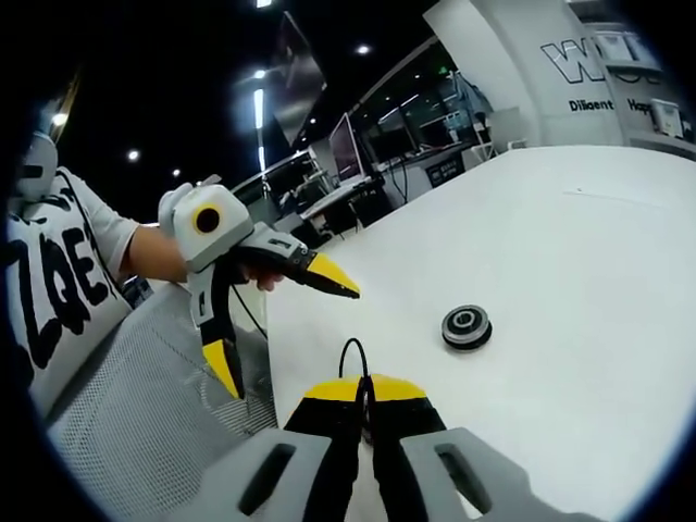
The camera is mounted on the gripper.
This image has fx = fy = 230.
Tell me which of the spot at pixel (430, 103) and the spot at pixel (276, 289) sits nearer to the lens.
the spot at pixel (276, 289)
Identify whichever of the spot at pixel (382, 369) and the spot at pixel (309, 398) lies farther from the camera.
the spot at pixel (382, 369)
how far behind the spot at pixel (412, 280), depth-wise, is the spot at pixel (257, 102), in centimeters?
197.7 centimetres
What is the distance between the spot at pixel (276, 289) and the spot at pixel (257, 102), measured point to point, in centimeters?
308.2 centimetres
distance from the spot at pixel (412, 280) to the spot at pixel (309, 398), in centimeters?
25.0 centimetres
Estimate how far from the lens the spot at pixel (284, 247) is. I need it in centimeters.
20.2 centimetres
